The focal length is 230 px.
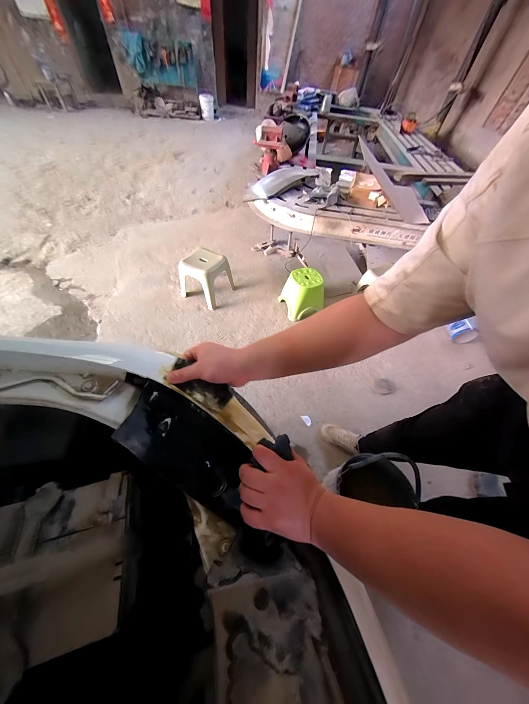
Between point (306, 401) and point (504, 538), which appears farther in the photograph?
point (306, 401)

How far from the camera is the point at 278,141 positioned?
1.72m

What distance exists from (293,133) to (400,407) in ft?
8.01

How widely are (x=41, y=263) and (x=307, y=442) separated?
8.978 ft

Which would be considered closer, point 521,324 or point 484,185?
point 521,324

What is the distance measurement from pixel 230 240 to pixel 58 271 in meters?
1.62

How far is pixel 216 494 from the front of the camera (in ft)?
1.13

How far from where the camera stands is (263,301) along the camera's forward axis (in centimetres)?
187.0

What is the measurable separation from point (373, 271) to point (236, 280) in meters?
1.14

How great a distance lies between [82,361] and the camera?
0.36 m

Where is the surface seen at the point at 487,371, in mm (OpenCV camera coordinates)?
(1546, 133, 1573)

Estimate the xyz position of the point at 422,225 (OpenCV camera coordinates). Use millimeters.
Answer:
(1073, -858, 1535)

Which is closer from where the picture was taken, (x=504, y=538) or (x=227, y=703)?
(x=504, y=538)

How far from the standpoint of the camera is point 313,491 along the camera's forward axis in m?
0.32

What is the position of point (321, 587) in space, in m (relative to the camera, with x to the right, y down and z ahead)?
(0.077, 0.317, 0.305)

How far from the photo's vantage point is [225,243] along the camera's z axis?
7.990ft

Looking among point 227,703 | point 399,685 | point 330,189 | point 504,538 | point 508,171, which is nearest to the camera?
point 504,538

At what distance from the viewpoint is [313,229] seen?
1646mm

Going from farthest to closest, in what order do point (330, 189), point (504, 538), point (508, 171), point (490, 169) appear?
point (330, 189) > point (490, 169) > point (508, 171) > point (504, 538)

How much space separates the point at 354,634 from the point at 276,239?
105.23 inches

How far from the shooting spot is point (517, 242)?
0.19 metres

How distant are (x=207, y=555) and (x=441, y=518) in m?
0.29

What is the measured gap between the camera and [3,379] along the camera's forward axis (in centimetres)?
35.4
